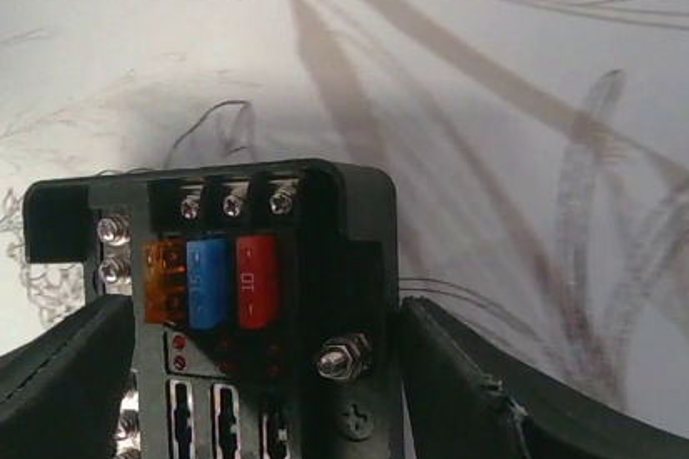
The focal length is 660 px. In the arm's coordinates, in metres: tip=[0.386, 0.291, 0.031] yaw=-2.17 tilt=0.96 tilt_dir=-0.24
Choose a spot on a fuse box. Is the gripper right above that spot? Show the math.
Fuse box: at (261, 428)
Where the gripper would land: (247, 311)
Offset right in the image ≈ 0.006 m
Offset up in the image ≈ -0.025 m
Image right, in the arm's axes = (cos(yaw), sin(yaw)) = (cos(-2.17), sin(-2.17)) = (-0.564, -0.826)
Image up, in the arm's axes = (-sin(yaw), cos(yaw)) = (0.826, -0.564)
Move = offset right * image right + offset up * image up = 0.006 * (-0.564, -0.826) + (-0.025) * (0.826, -0.564) = (-0.024, 0.009) m
Target = tip + move = (0.386, 0.291) + (-0.024, 0.009) = (0.362, 0.300) m
Distance to move = sqrt((-0.024)^2 + 0.009^2) = 0.026 m
Lined up (within 0.02 m)? 0.026 >= 0.02, so no
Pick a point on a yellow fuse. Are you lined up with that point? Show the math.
Yellow fuse: at (164, 254)
Where the gripper would land: (247, 311)
Offset right in the image ≈ -0.016 m
Offset up in the image ≈ 0.013 m
Image right, in the arm's axes = (cos(yaw), sin(yaw)) = (cos(-2.17), sin(-2.17)) = (-0.564, -0.826)
Image up, in the arm's axes = (-sin(yaw), cos(yaw)) = (0.826, -0.564)
Move = offset right * image right + offset up * image up = -0.016 * (-0.564, -0.826) + 0.013 * (0.826, -0.564) = (0.020, 0.006) m
Target = tip + move = (0.386, 0.291) + (0.020, 0.006) = (0.406, 0.297) m
Distance to move = sqrt(0.020^2 + 0.006^2) = 0.021 m
Lined up (within 0.02 m)? 0.021 >= 0.02, so no
